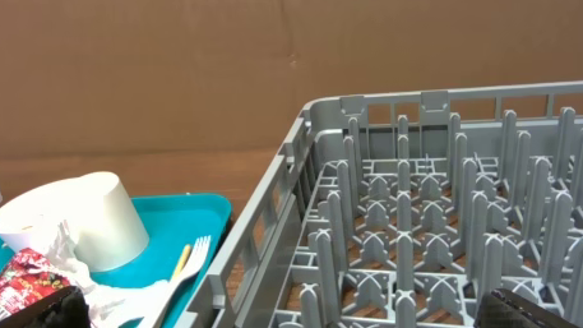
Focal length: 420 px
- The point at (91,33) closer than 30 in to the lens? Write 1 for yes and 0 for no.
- 1
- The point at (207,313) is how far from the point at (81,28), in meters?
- 0.577 m
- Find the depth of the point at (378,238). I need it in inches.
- 14.8 in
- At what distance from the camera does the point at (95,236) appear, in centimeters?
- 40.6 cm
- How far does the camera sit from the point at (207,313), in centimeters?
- 20.6 cm
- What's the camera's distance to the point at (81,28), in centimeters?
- 62.4 cm
